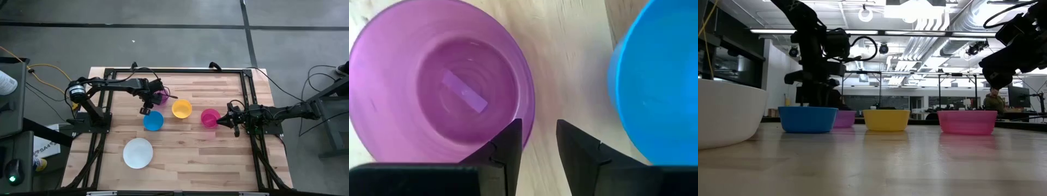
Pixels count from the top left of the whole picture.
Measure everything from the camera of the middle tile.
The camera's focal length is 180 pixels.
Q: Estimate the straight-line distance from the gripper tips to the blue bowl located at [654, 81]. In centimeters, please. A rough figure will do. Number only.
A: 10
